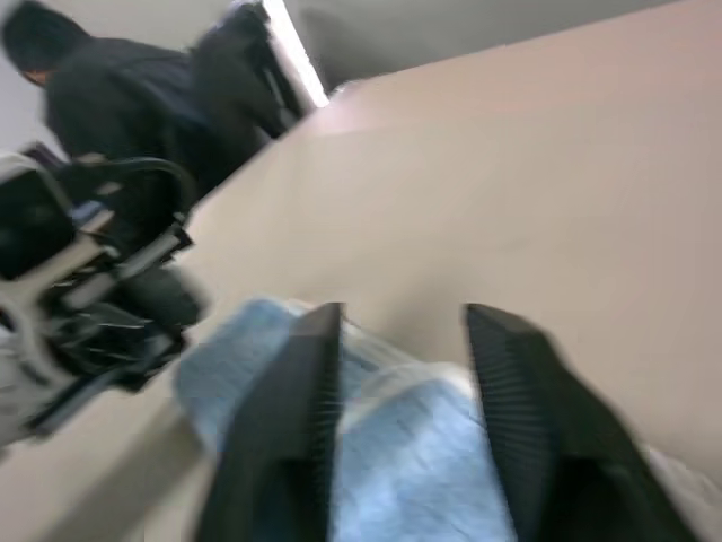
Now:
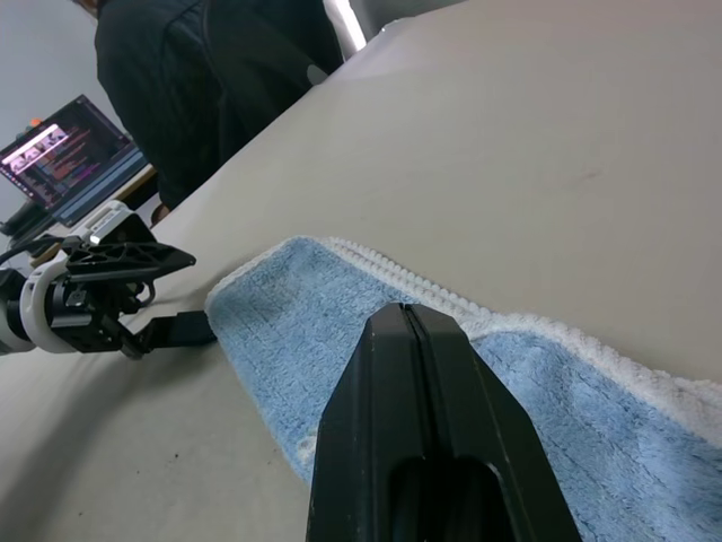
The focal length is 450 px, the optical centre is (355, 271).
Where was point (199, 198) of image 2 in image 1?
hidden
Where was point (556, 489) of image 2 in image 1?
on the gripper
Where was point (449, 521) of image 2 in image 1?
on the gripper
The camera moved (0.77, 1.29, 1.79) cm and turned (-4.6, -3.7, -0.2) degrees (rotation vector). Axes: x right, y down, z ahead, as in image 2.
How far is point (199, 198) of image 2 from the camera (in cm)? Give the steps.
In image 1: hidden, so can't triangulate
Estimated depth ~ 62.6 cm
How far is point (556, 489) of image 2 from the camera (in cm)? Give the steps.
In image 1: it moves with the camera, so can't triangulate
Estimated depth ~ 5.8 cm
